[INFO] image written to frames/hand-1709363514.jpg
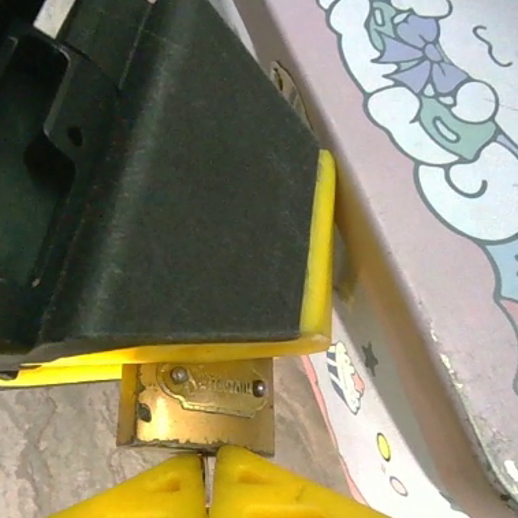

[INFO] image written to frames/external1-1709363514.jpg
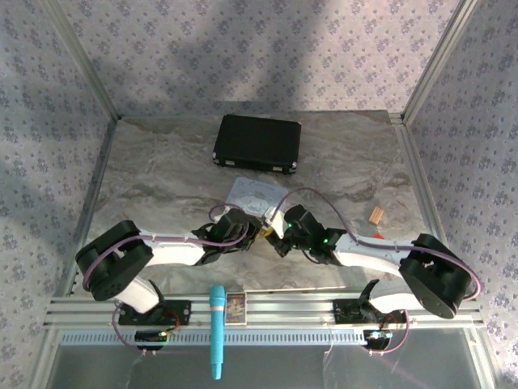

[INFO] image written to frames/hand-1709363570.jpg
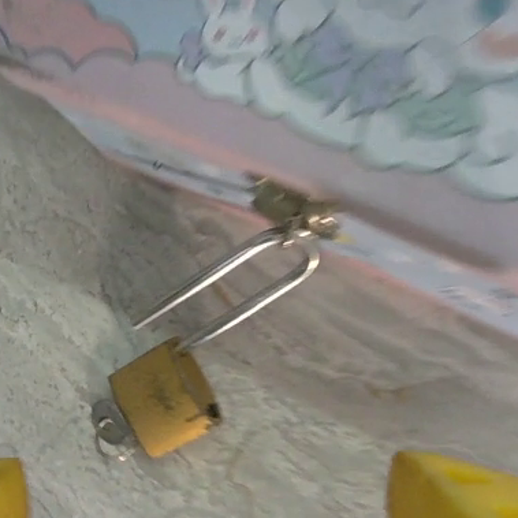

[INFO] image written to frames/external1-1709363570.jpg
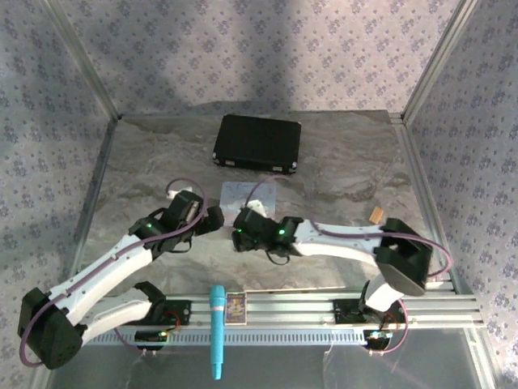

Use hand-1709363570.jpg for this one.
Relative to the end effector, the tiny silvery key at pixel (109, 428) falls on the left.
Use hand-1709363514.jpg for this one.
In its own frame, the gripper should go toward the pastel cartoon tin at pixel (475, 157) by 48mm right and 51mm up.
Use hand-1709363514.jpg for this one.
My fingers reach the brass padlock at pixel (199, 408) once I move 2mm left, 14mm up and 4mm forward.
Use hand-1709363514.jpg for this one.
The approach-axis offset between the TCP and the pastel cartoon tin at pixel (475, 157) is 26mm.
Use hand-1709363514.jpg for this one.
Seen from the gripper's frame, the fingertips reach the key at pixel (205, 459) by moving 1mm left, 7mm up and 1mm back.
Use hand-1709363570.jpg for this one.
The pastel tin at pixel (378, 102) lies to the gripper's right.
